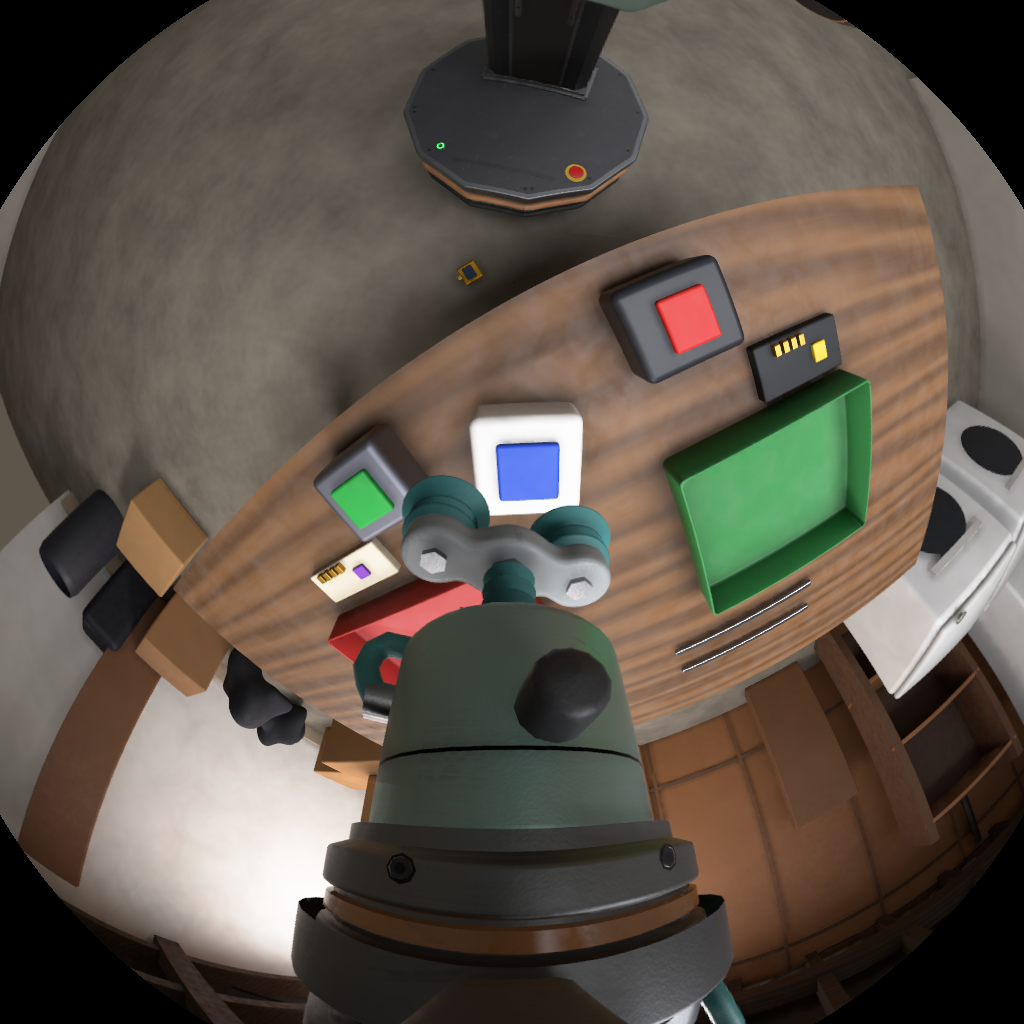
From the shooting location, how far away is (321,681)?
22.26 inches

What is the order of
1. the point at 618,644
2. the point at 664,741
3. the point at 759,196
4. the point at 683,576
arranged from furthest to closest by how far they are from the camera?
the point at 664,741 → the point at 759,196 → the point at 618,644 → the point at 683,576

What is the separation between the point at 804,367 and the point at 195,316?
1.685 m

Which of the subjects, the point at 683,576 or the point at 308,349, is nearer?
the point at 683,576

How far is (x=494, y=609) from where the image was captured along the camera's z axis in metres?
0.066

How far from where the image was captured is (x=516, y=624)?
6.2 cm

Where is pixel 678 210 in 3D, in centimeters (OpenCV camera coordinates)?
(50.2, -90.8, 72.6)

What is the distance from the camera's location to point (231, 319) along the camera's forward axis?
855 mm

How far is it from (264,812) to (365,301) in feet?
11.126

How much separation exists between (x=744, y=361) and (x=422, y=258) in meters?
0.936

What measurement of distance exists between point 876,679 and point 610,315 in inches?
107.04

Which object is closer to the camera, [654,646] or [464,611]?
[464,611]

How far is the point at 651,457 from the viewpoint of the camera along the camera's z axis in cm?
33.5

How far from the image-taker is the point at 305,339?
0.932m

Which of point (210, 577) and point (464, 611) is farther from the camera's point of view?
point (210, 577)

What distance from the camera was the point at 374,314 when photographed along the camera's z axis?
0.912m

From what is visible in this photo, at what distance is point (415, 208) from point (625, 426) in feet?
3.194

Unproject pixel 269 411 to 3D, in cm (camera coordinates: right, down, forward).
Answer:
(-87.3, -36.2, 105.1)

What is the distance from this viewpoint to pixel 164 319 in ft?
2.598

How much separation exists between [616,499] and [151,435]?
6.415ft

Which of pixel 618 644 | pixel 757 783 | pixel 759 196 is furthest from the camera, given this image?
pixel 757 783

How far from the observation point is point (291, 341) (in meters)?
0.930

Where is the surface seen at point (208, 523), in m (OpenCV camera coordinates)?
(-1.475, 0.056, 1.305)
